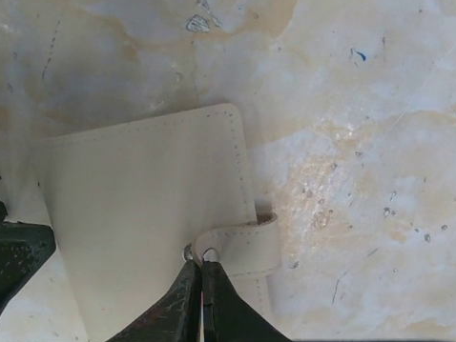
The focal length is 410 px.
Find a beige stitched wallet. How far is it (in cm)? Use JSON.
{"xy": [143, 180], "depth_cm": 15.7}
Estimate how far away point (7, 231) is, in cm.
13.3
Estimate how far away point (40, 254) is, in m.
0.152
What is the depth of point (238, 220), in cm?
16.2
